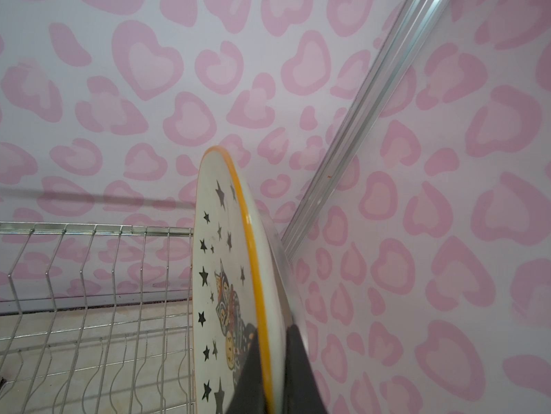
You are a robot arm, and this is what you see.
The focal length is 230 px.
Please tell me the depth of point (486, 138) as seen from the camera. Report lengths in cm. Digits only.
24.1
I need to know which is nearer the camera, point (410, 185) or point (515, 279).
point (515, 279)
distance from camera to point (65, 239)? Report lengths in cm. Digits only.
39.4
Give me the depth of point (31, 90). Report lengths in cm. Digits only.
26.0
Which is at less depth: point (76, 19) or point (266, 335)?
point (266, 335)
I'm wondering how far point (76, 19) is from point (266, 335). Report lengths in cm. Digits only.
33.7
